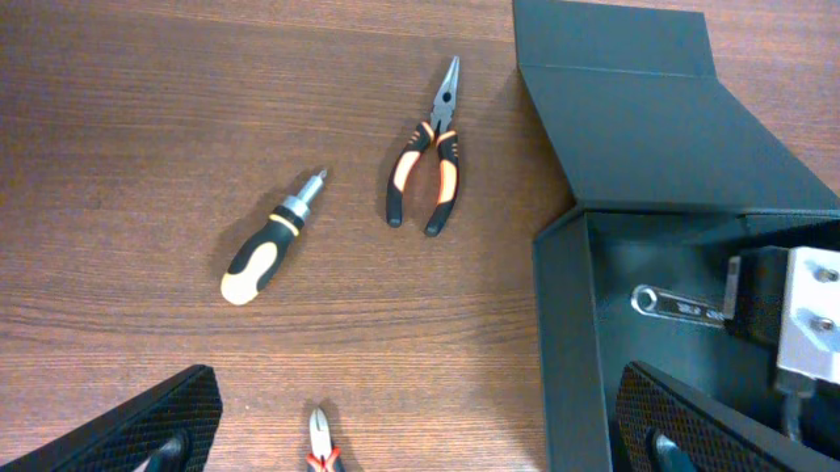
right of the claw: the screwdriver? Reply YES or NO.

NO.

Given the gripper's current pointing direction, how far ahead of the fingertips is the screwdriver? Measure in cm. Roughly is fine.

About 18 cm.

